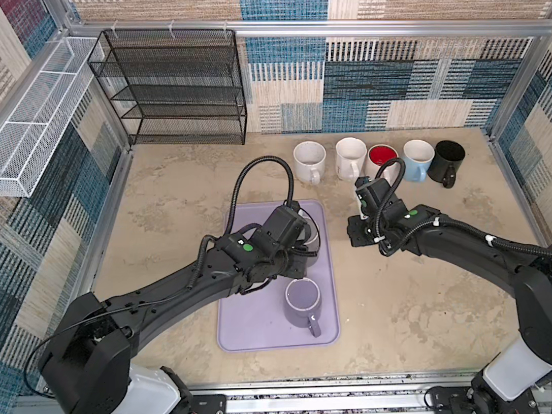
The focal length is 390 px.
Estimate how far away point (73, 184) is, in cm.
99.2
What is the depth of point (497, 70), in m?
1.10
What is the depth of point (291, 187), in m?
0.73
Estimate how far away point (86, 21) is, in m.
0.95
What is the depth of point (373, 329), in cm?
85.0
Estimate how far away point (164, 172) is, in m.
1.15
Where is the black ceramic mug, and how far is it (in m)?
(448, 156), 1.043 m
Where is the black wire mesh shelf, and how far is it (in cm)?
(166, 86), 112.1 cm
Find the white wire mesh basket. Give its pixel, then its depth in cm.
(17, 161), 72.0 cm
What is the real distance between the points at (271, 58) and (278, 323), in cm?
68.7
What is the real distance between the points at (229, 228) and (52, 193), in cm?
50.5
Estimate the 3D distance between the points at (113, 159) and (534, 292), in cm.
115.9
